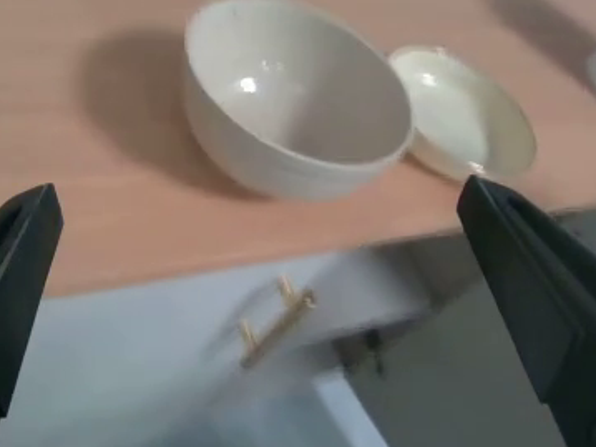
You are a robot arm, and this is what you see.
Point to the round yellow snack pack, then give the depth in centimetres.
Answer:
not in this picture
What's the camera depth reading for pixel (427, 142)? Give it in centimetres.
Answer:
40 cm
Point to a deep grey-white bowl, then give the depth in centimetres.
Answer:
(299, 100), 37 cm
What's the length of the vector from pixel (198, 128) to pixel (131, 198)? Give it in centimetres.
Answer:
5 cm
